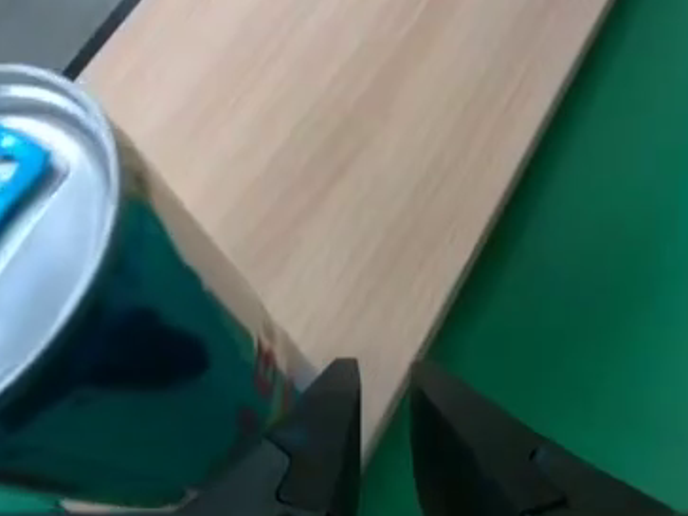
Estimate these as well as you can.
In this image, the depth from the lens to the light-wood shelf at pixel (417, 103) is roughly 0.236m.
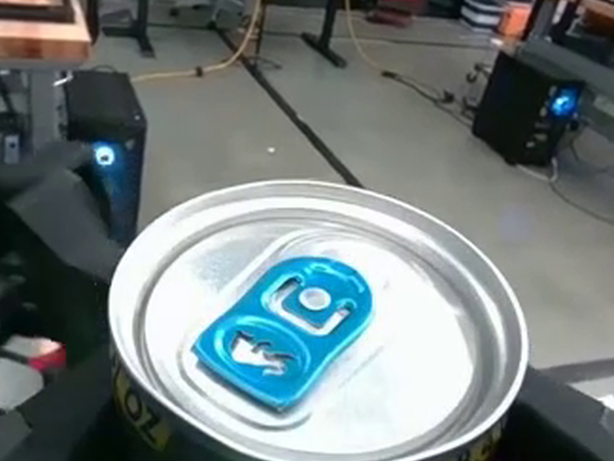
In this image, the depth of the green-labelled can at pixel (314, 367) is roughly 0.070m.
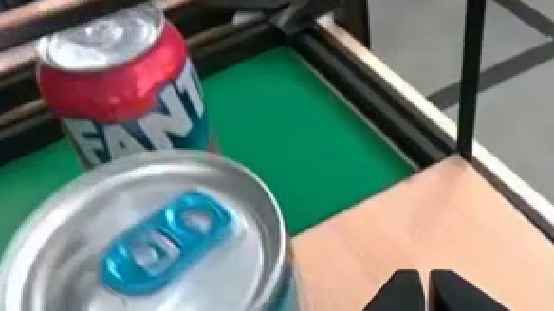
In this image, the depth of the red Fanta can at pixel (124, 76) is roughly 0.271m.
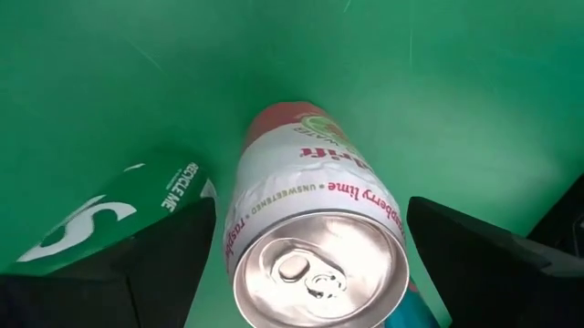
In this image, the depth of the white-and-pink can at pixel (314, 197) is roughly 0.089m.
